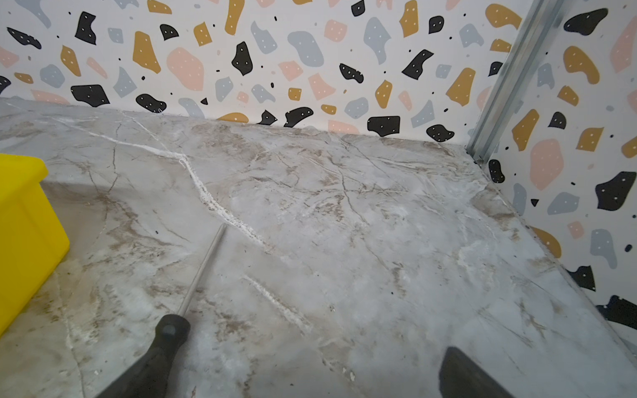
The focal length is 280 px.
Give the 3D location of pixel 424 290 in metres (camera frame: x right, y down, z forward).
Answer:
(0.089, 0.073, 0.244)

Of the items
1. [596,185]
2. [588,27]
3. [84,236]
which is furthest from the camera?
[588,27]

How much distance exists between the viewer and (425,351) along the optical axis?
204 mm

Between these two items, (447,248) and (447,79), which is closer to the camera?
(447,248)

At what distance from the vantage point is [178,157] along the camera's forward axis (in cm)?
35.1

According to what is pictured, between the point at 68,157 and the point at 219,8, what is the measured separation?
27.0 centimetres

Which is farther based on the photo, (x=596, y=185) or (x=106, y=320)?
(x=596, y=185)

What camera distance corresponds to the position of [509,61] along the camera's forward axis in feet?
1.439

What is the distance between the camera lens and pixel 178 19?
40.0cm

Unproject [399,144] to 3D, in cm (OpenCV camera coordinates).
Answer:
(12.6, -8.1, 45.1)

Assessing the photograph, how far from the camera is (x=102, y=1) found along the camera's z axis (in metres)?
0.384

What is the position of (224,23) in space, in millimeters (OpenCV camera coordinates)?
(-138, -240, 405)

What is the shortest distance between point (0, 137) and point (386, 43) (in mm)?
531

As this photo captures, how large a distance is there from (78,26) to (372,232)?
1.650 ft

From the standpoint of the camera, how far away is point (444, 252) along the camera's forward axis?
281 millimetres

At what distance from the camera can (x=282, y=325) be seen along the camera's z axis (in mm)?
203

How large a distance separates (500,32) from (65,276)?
0.580 meters

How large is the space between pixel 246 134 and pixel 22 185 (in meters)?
0.267

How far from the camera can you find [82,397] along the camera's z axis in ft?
0.507

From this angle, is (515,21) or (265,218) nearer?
(265,218)

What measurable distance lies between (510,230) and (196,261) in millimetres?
327

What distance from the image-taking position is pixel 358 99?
1.547ft

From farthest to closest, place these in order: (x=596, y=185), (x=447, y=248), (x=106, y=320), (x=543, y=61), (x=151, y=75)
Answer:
(x=151, y=75) → (x=543, y=61) → (x=596, y=185) → (x=447, y=248) → (x=106, y=320)
